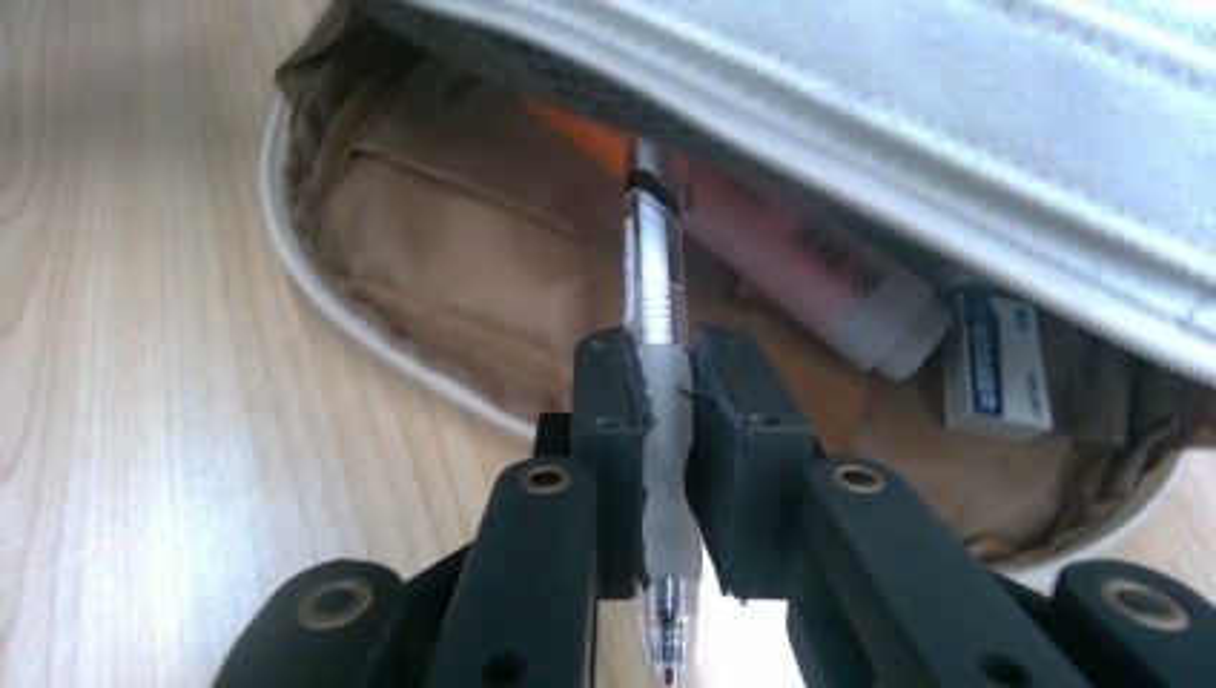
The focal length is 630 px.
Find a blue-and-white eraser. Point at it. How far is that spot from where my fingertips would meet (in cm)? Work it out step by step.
Where the fingertips would meet: pixel (656, 379), depth ≈ 11.2 cm
Blue-and-white eraser: pixel (999, 408), depth ≈ 13.1 cm
Ahead = object depth - fingertip depth = 13.1 - 11.2 = 1.9 cm
Right of the fingertips ≈ 7.4 cm
Down from the fingertips ≈ 0.7 cm
Distance = √(ahead² + right² + down²) = √(1.9² + 7.4² + 0.7²) = 7.7 cm
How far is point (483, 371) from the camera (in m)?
0.144
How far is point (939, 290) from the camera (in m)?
0.140
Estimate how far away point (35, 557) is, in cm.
13.6
